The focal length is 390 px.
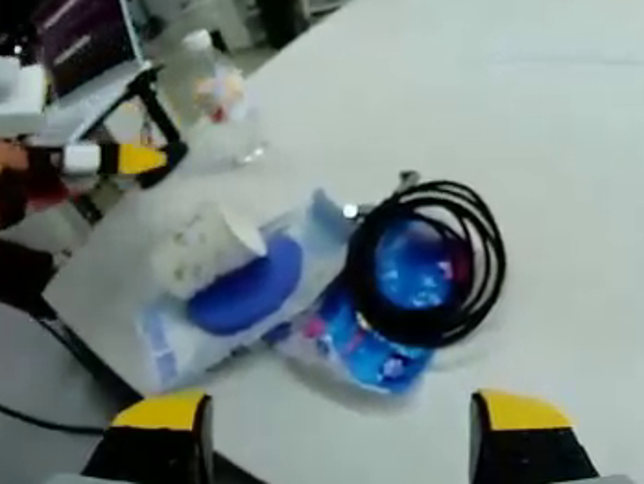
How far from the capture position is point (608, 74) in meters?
0.357

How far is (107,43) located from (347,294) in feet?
1.914

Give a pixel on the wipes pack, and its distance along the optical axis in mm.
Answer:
(227, 283), 324 mm

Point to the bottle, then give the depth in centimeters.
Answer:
(214, 95), 41.5 centimeters

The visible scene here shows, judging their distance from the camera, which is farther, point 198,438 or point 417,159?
point 417,159

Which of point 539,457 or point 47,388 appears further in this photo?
point 47,388

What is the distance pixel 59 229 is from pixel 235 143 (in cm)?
162.0

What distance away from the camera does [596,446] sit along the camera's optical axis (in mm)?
150

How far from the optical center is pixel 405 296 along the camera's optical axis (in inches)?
10.26

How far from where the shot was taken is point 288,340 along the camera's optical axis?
0.866 ft

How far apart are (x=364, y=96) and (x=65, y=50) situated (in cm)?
60.7

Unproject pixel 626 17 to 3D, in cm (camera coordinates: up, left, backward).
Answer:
(39.1, -54.3, -44.9)

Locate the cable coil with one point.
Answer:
(427, 263)

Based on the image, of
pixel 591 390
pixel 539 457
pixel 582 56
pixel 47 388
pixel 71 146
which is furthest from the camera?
pixel 582 56

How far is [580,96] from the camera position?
347 mm

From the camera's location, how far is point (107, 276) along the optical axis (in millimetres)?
426

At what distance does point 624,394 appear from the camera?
0.160 metres

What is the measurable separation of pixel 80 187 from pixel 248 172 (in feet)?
0.706

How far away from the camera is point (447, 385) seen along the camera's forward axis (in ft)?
0.699

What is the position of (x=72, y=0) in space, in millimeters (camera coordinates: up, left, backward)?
(430, 457, -503)
